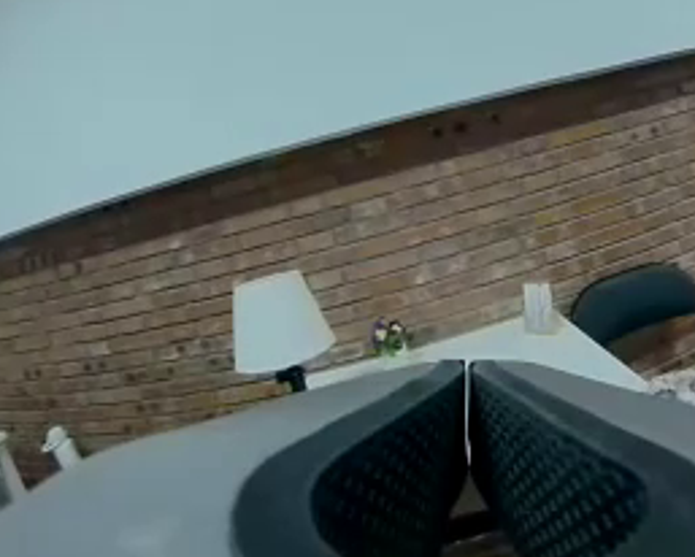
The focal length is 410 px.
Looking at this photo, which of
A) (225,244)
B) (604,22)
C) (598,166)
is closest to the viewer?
(604,22)

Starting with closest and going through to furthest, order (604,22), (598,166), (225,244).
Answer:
(604,22)
(598,166)
(225,244)

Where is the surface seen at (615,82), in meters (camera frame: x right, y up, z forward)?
(0.842, 0.598, 1.004)

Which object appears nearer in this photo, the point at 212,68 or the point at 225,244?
the point at 212,68

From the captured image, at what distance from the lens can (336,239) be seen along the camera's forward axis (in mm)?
1254

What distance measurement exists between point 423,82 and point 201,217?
0.810m

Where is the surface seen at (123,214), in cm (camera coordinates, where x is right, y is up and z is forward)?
(-76.8, 18.2, 137.1)

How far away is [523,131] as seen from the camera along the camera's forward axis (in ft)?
3.588

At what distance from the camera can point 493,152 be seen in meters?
1.123

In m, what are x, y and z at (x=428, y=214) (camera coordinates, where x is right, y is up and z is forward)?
(0.237, 0.184, 1.192)

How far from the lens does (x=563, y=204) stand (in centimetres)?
111.4

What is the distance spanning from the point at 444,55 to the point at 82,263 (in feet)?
4.626

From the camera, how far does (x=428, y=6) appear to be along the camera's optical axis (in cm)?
94.4

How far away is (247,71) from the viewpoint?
1.071m

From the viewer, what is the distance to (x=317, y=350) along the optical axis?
34.06 inches

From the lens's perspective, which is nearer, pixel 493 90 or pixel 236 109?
pixel 493 90

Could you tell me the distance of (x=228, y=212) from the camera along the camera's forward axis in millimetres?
1300

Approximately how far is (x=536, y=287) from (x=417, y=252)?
1.211 feet

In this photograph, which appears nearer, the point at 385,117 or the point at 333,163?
the point at 385,117

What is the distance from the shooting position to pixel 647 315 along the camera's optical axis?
103.2cm

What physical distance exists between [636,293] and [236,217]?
1249 millimetres

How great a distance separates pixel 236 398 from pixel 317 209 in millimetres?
679

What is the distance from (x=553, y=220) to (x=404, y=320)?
21.65 inches
